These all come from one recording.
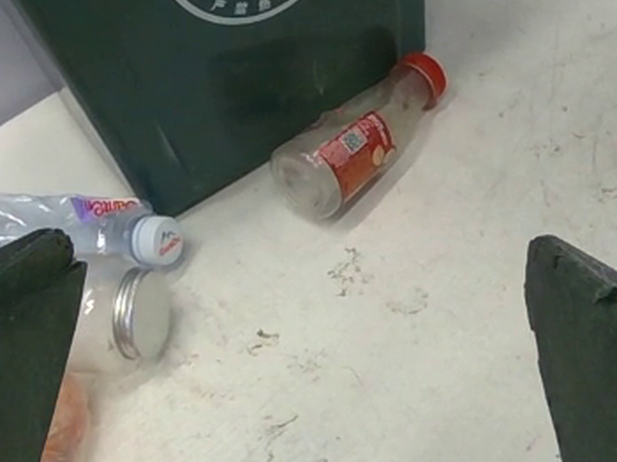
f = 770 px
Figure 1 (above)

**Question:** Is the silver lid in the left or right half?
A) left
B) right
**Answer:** A) left

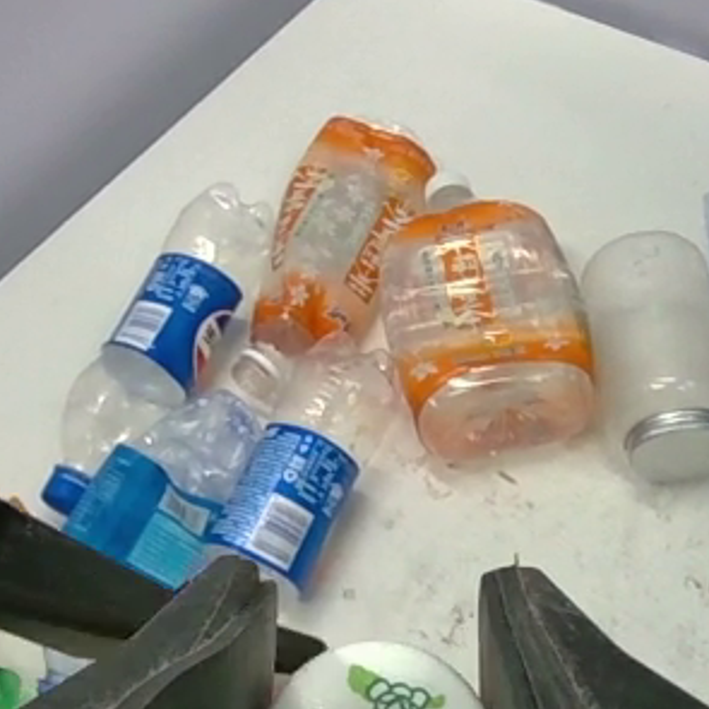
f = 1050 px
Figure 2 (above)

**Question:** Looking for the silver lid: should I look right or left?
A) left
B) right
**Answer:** B) right

